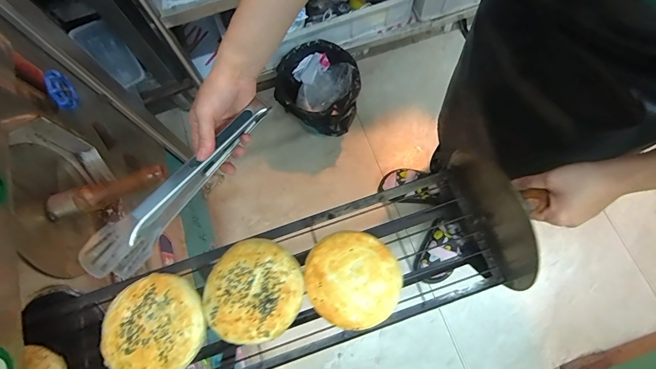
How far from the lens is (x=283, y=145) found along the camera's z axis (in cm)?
120.5

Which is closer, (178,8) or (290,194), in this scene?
(178,8)

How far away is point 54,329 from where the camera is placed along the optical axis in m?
0.483

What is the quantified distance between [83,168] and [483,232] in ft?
1.953

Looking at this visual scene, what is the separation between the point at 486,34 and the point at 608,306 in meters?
0.934

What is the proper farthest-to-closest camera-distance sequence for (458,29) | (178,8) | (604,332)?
(458,29), (604,332), (178,8)

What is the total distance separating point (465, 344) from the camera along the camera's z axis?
1015mm

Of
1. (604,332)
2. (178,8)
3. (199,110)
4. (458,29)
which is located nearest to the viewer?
(199,110)

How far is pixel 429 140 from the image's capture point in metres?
1.217

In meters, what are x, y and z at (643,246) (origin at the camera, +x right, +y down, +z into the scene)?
(0.930, 0.182, 1.053)

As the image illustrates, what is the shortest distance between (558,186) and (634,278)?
36.26 inches

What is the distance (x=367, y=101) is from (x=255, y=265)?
0.924 metres

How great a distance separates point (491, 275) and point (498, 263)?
1.8cm

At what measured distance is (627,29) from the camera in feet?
1.288

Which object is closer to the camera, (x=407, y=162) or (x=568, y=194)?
(x=568, y=194)

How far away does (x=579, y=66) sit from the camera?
1.514 feet

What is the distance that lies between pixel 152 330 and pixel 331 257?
0.223 meters

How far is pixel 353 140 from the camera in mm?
1202

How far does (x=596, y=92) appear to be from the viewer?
460mm

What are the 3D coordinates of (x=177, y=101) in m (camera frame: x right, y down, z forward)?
(-0.496, -0.274, 1.179)

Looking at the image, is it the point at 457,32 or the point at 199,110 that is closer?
the point at 199,110

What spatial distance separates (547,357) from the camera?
0.993 meters

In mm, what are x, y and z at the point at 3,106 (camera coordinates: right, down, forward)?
(-373, -90, 411)
